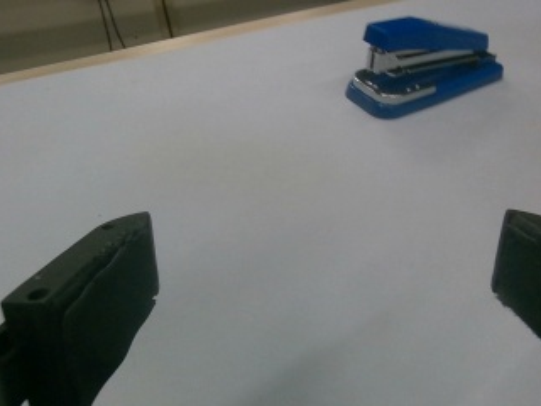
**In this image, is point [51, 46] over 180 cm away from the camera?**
No.

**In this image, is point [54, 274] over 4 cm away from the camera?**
Yes.

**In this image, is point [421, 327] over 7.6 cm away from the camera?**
Yes.

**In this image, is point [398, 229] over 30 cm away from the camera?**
No.

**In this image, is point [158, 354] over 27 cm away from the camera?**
No.

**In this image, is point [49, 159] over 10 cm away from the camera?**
Yes.

